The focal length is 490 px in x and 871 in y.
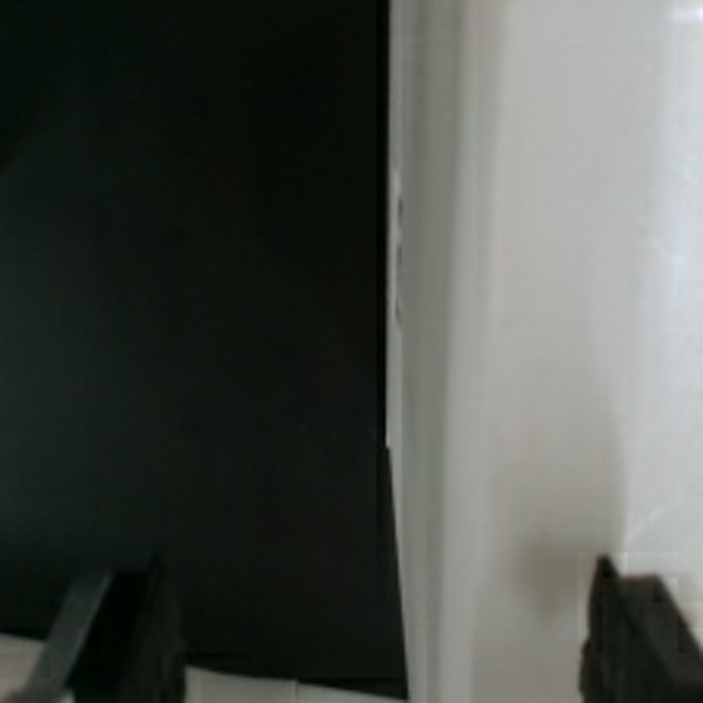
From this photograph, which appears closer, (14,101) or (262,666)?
(14,101)

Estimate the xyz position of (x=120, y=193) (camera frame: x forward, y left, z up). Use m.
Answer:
(0.177, 0.084, 0.031)

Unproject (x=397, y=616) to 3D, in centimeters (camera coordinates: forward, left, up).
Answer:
(20.7, -1.7, -6.4)

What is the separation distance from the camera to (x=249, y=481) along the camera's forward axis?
19.6 centimetres

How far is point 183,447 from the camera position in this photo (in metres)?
0.194

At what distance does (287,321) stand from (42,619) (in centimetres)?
12.7

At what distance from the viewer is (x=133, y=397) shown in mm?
190

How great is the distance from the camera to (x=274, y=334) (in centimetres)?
18.6

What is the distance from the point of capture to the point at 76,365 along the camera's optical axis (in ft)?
0.616

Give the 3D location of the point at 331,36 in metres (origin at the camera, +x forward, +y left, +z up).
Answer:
(0.168, 0.009, 0.059)

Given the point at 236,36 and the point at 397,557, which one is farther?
the point at 397,557

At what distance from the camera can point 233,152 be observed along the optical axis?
0.572 feet

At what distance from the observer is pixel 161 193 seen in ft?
0.580

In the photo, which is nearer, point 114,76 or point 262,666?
point 114,76

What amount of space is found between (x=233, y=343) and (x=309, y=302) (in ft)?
0.098

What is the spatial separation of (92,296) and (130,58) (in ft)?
0.168

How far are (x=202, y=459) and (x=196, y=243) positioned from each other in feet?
0.159

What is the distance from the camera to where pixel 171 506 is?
0.650 ft

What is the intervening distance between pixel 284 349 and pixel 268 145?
0.043 metres

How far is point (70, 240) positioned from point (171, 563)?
0.262ft

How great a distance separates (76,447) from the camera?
19.3 cm
